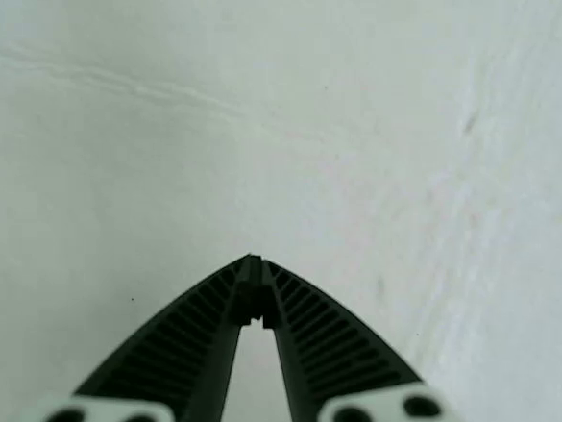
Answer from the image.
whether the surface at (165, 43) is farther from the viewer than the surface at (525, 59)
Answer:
Yes.
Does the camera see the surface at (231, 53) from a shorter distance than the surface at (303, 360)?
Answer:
No.
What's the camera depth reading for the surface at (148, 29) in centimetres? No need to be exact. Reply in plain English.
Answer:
From the lens, the surface at (148, 29) is about 24cm away.
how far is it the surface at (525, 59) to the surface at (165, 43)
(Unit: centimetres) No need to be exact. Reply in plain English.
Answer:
The straight-line distance between the surface at (525, 59) and the surface at (165, 43) is 18cm.
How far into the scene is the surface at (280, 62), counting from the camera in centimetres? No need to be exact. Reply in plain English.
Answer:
Looking through the camera, the surface at (280, 62) is about 22cm away.
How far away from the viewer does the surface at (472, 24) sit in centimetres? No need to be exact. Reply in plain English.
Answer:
Along the camera's viewing axis, the surface at (472, 24) is 21cm out.
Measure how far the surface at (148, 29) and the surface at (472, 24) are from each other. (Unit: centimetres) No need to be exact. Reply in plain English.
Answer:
The straight-line distance between the surface at (148, 29) and the surface at (472, 24) is 17cm.
